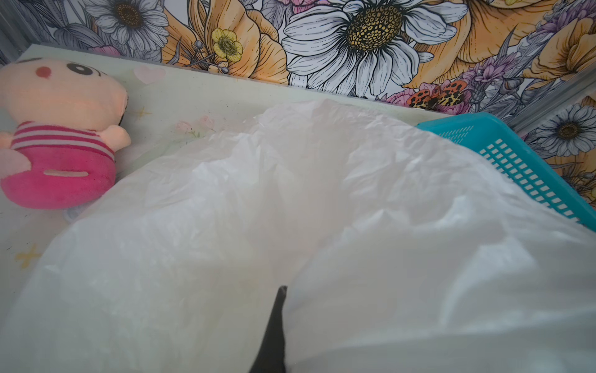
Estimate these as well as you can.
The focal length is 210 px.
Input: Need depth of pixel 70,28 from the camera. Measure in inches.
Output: Around 14.8 inches
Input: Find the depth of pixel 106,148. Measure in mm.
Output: Around 256 millimeters
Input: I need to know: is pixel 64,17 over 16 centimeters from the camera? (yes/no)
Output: Yes
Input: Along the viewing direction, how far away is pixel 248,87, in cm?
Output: Around 43.8 centimeters
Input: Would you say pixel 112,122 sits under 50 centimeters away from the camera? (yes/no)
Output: Yes
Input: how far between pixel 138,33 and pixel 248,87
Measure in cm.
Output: Around 21.5 centimeters
